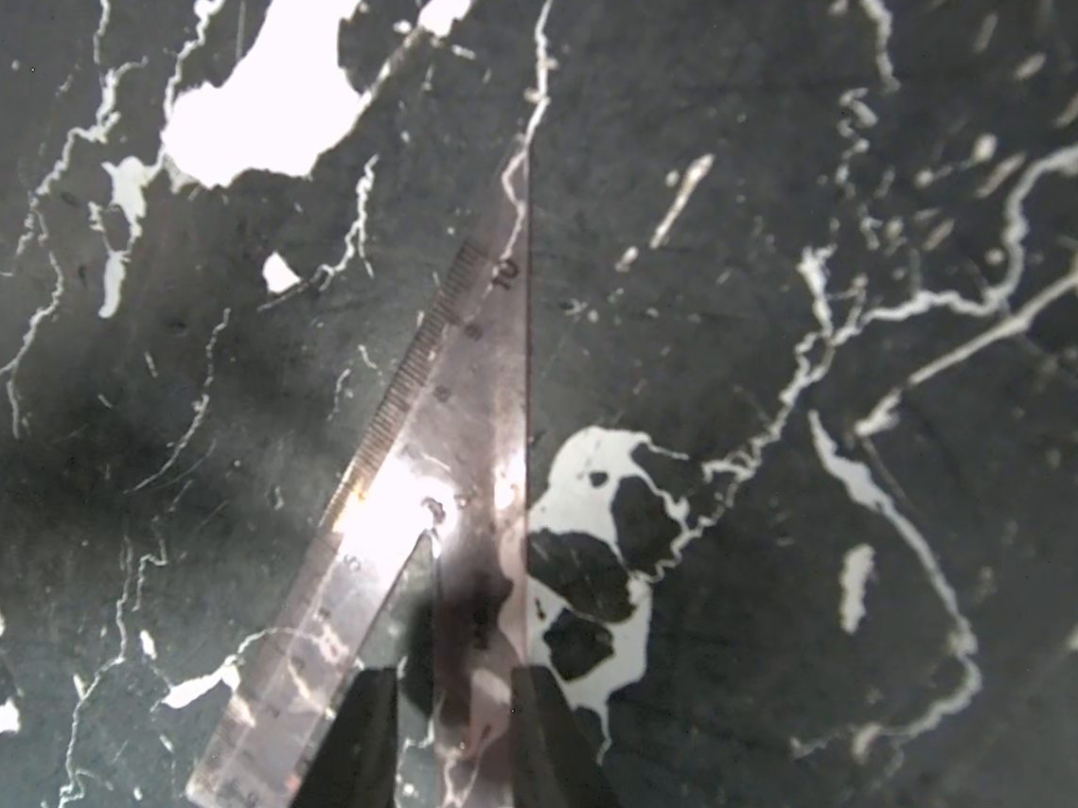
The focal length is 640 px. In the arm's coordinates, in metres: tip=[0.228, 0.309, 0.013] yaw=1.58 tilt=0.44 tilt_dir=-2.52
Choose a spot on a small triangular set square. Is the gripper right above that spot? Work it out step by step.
Small triangular set square: at (459, 403)
Going straight down, the gripper lands at: (470, 679)
Error right in the picture ≈ -0.002 m
Error up in the picture ≈ 0.042 m
Picture right, in the arm's axes = (cos(yaw), sin(yaw)) = (cos(1.58), sin(1.58)) = (-0.009, 1.000)
Picture up, in the arm's axes = (-sin(yaw), cos(yaw)) = (-1.000, -0.009)
Move = error right * picture right + error up * picture up = -0.002 * (-0.009, 1.000) + 0.042 * (-1.000, -0.009) = (-0.042, -0.002) m
Target = tip + move = (0.228, 0.309) + (-0.042, -0.002) = (0.186, 0.307) m
Distance to move = sqrt((-0.042)^2 + (-0.002)^2) = 0.042 m
Lined up (within 0.02 m)? 0.042 >= 0.02, so no
